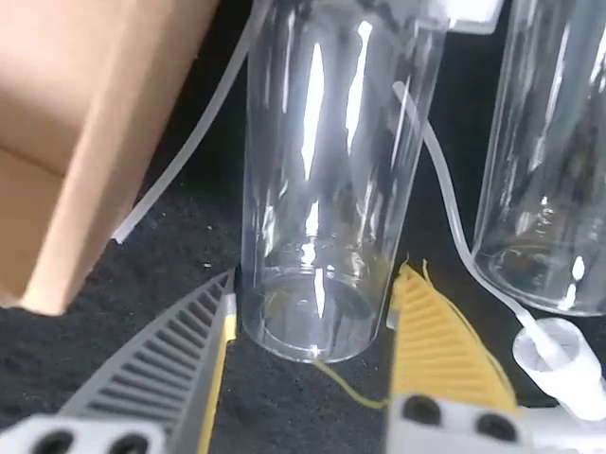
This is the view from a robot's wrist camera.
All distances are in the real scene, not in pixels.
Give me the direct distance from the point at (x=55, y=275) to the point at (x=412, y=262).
0.114 m
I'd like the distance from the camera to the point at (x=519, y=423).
0.073 m
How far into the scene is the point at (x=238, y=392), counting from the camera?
0.183 m
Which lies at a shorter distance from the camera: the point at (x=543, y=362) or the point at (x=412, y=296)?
the point at (x=412, y=296)
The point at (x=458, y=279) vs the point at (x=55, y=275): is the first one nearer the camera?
no
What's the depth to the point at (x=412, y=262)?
0.156 m
